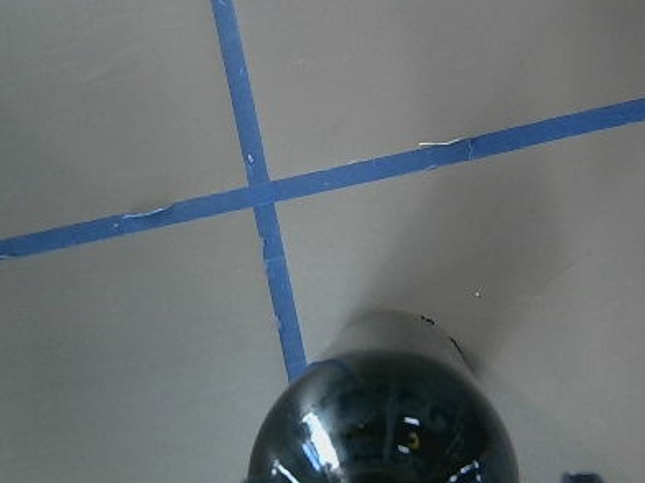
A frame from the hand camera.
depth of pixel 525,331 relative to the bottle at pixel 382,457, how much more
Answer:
15.9 cm
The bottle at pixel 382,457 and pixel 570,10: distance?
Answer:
23.9 cm
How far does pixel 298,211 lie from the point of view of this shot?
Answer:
35.4 cm
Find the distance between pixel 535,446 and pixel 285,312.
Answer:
13.0 cm
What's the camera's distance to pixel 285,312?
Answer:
35.6 cm
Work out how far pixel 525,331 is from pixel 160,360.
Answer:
17.0 cm
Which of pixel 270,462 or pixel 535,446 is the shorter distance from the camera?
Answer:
pixel 270,462
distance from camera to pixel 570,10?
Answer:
33.6 cm
